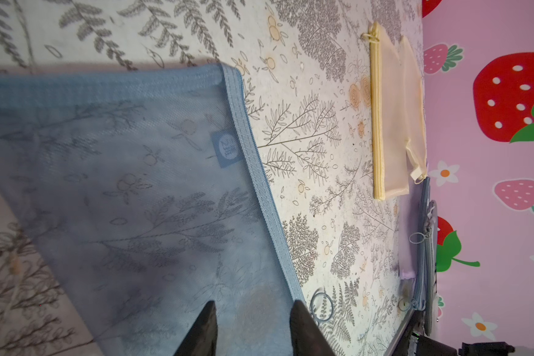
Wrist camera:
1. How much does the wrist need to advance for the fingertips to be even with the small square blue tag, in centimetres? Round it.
about 7 cm
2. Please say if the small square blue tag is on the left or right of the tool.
left
